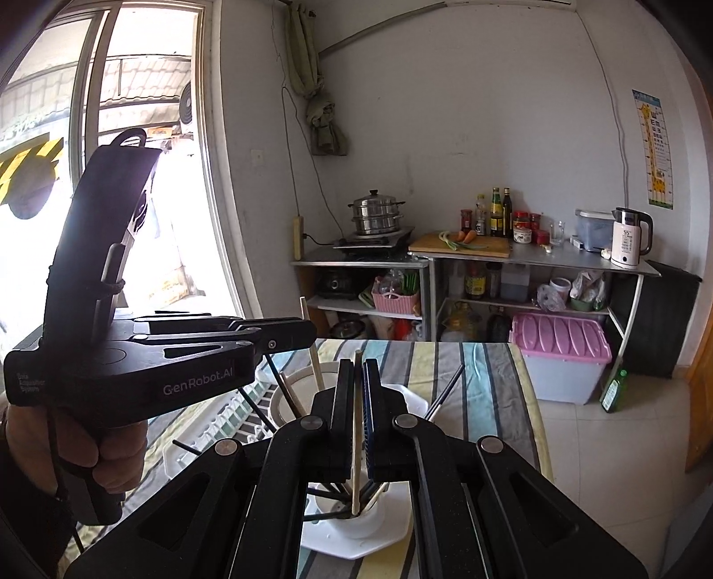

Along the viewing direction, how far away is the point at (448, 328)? 1.40m
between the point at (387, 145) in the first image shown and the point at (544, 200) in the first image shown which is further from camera The point at (387, 145) in the first image shown
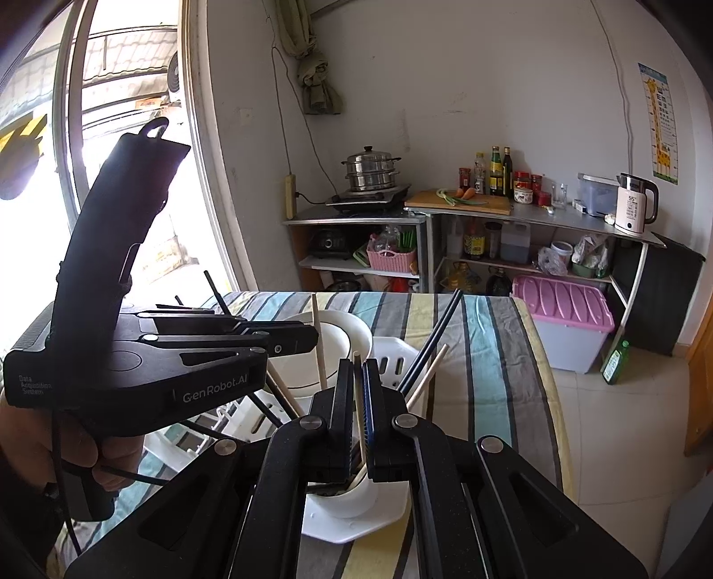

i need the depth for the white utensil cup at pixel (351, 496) 0.17m
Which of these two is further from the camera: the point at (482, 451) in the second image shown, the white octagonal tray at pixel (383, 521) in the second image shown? The white octagonal tray at pixel (383, 521) in the second image shown
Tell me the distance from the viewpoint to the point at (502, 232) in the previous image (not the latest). 1.27m
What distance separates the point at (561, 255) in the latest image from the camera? 1.07m
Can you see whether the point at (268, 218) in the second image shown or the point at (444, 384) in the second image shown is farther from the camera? The point at (268, 218) in the second image shown
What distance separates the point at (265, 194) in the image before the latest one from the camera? 1.25m
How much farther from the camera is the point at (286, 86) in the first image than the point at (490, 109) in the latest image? 0.17m
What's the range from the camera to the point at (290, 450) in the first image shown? 0.07m
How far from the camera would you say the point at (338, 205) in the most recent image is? 1.26m
